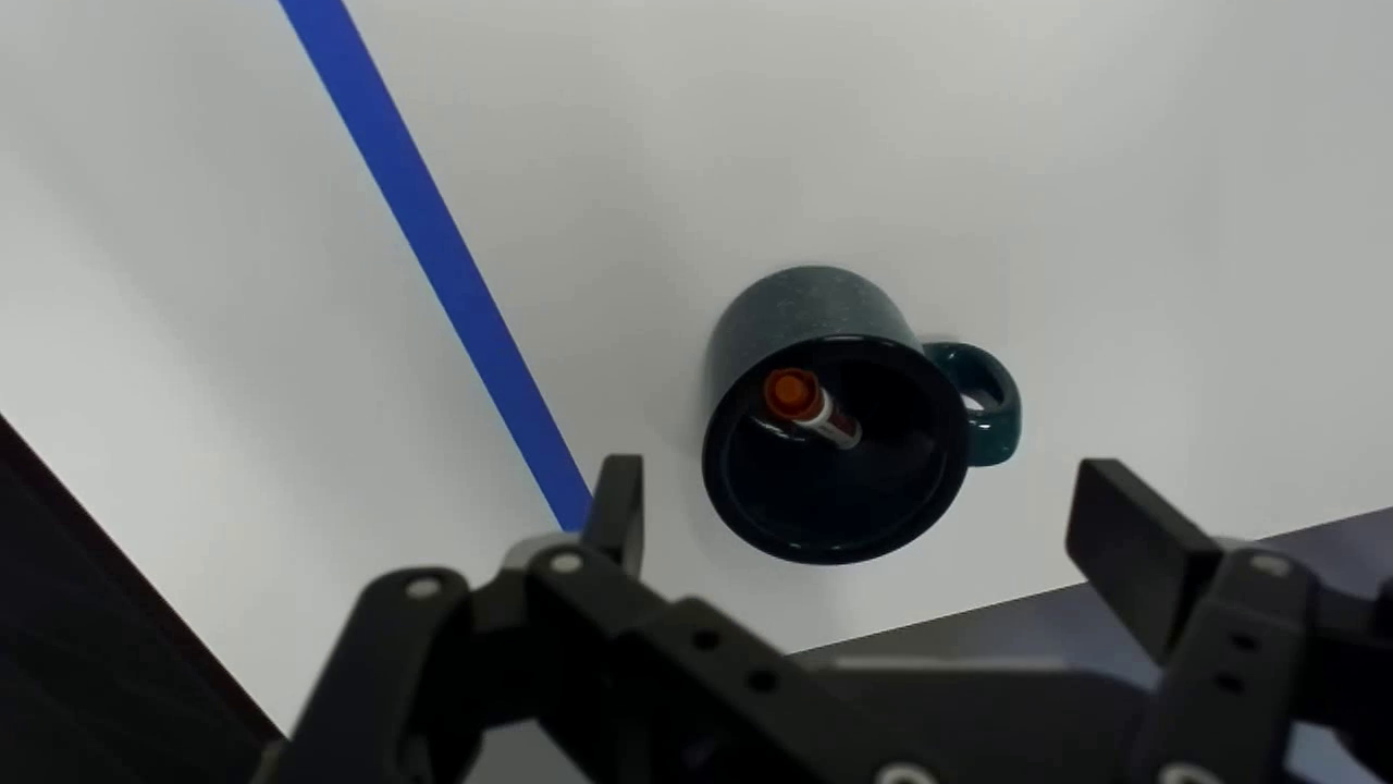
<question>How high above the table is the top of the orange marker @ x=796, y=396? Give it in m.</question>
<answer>It reaches 0.108 metres.</answer>
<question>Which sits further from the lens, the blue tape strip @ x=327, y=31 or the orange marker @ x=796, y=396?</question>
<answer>The blue tape strip is more distant.</answer>
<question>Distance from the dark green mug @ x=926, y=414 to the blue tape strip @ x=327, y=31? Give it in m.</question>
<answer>0.277 metres or so.</answer>
